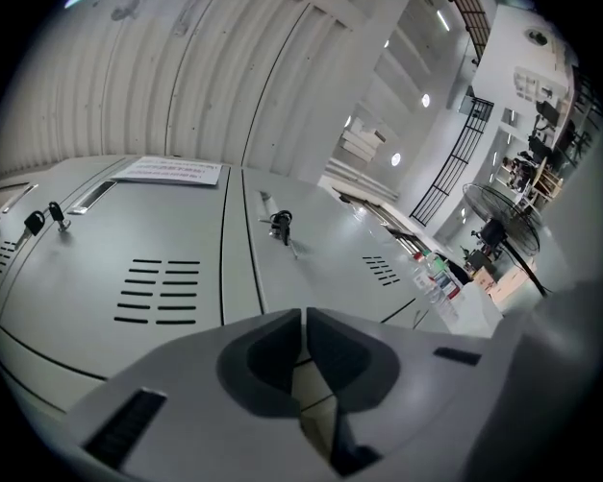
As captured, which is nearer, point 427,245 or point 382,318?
point 382,318

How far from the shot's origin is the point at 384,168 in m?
4.94

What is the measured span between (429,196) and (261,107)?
7.11 m

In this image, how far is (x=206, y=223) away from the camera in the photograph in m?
0.17

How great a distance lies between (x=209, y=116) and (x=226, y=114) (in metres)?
0.15

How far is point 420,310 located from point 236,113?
5.218 ft

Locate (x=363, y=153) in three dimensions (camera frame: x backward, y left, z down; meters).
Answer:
(-4.315, -2.115, -3.028)

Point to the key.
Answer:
(279, 224)

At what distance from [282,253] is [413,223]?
6.68 meters

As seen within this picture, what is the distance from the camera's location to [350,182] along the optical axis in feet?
15.60

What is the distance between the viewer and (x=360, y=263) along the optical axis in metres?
0.22

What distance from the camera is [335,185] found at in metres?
4.47

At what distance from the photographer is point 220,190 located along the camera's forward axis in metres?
0.24

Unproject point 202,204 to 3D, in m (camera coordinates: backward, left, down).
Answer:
(-0.195, 0.152, -0.057)

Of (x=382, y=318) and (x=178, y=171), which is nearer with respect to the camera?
(x=382, y=318)

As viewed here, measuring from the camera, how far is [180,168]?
24.8cm

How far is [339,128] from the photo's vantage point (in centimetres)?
108.5

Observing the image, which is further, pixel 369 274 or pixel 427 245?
pixel 427 245
